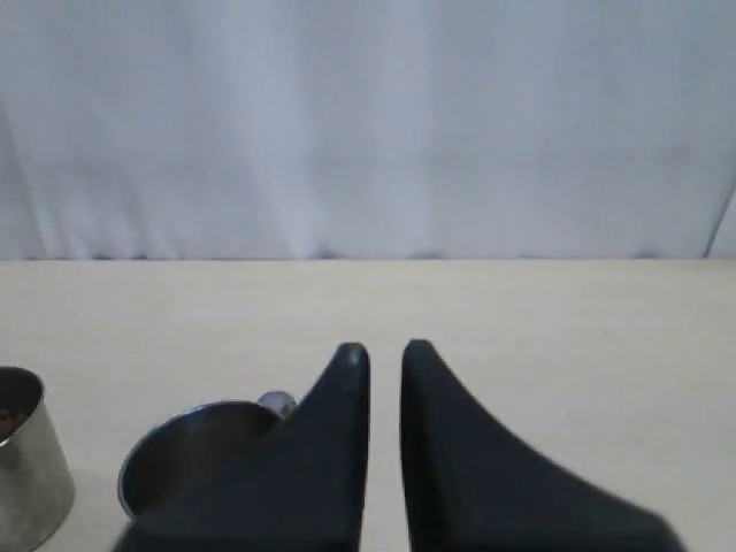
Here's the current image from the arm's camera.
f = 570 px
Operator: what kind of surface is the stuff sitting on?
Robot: A plain, pale beige flat surface.
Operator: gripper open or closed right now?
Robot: Slightly open
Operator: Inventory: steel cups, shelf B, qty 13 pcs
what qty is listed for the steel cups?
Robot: 13 pcs
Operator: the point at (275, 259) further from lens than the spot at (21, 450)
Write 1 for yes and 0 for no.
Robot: 1
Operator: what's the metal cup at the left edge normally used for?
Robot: It's normally used for holding drinks.
